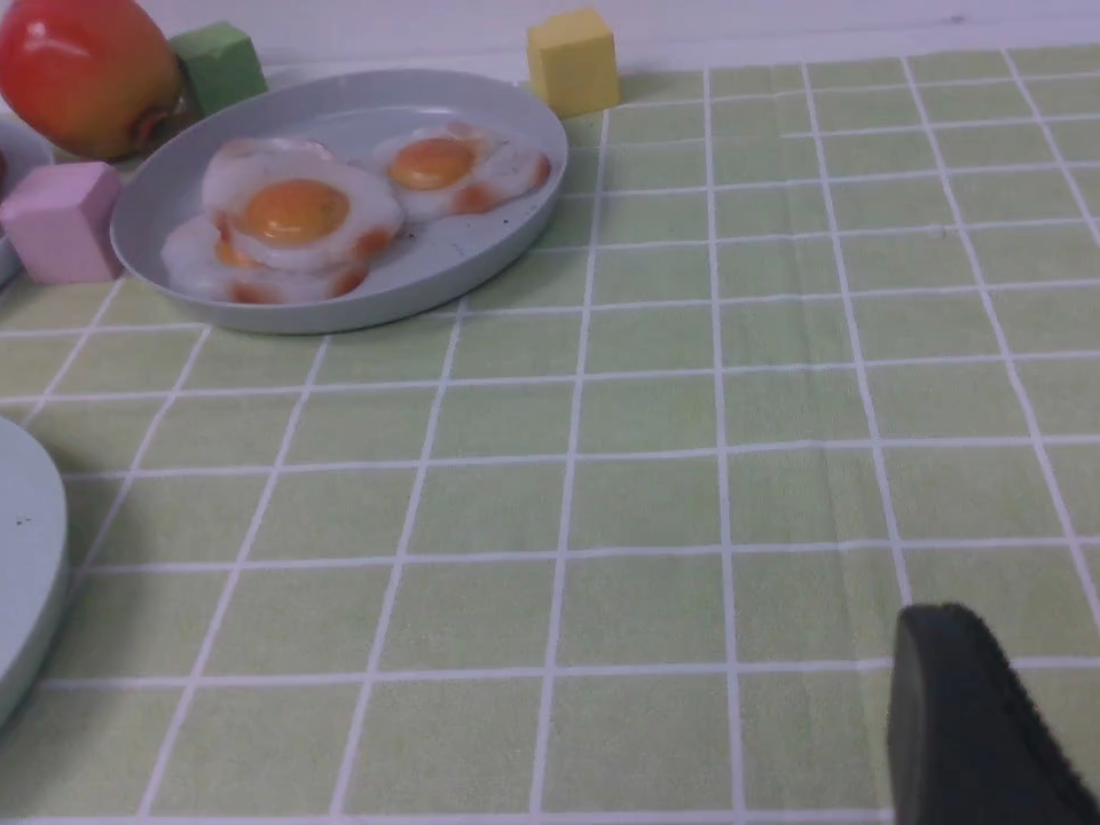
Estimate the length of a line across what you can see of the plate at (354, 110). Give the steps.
Actual size ≈ 18.5 cm
Edge pixels: (115, 248), (567, 158)
Apparent size = √((567 − 115)² + (248 − 158)²) = 461 px
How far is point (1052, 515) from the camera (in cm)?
29.8
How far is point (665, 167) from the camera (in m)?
0.46
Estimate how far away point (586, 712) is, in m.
0.26
